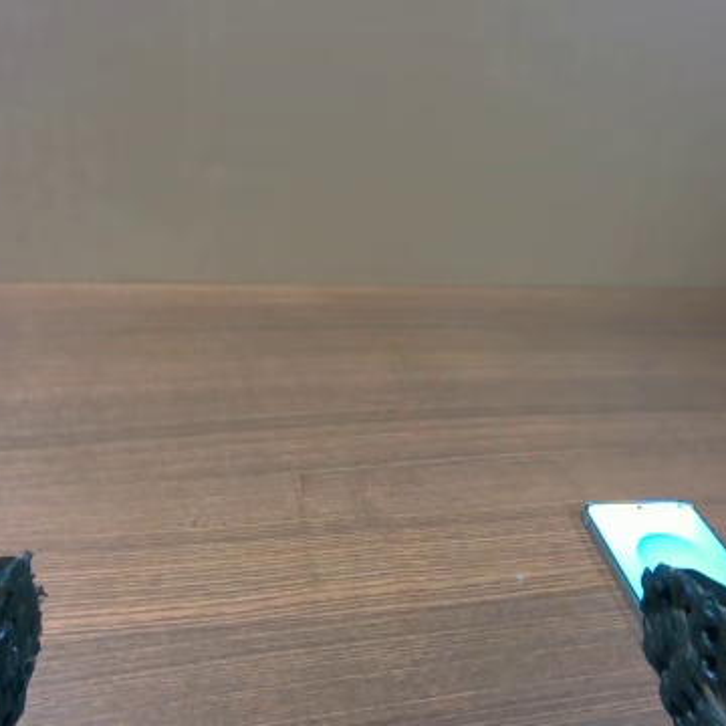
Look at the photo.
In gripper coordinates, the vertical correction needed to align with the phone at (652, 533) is 0.173 metres down.
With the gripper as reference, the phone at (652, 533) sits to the right.
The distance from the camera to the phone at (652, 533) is 0.364 metres.
